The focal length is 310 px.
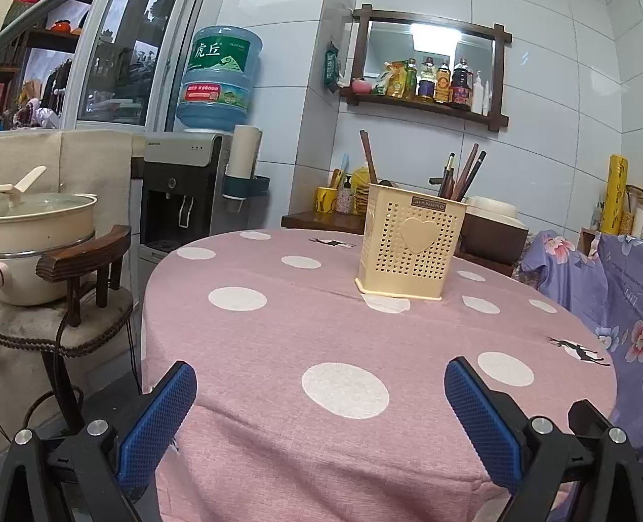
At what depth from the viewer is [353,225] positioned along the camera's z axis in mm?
1059

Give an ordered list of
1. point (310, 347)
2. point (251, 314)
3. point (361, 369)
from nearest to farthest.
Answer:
1. point (361, 369)
2. point (310, 347)
3. point (251, 314)

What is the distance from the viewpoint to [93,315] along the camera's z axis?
43.3 cm

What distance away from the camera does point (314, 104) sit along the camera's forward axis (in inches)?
42.99

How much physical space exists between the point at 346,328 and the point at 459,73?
127.2cm

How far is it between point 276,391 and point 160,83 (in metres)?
1.211

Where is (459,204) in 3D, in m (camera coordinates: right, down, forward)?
(0.196, -0.082, 0.406)

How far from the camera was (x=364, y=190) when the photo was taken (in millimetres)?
1037

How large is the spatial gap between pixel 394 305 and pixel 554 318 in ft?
1.110

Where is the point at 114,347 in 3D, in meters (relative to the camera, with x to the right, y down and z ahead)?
(-0.765, 0.310, 0.927)

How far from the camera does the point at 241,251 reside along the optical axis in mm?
553

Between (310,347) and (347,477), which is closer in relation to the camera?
(347,477)

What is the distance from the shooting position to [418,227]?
414 millimetres

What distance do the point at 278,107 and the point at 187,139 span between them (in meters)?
0.368

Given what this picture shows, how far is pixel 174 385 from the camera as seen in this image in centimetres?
8.8

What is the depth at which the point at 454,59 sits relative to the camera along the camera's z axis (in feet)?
3.706

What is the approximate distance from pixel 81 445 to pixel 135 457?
0.015 m

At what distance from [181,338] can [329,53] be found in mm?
1207

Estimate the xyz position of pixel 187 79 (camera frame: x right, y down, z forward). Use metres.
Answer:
(-0.453, -0.624, 0.857)

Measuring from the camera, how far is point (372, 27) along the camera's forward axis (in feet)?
3.958

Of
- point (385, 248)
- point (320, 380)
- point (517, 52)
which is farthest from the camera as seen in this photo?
point (517, 52)

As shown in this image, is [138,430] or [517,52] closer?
[138,430]

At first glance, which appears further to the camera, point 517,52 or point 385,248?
point 517,52
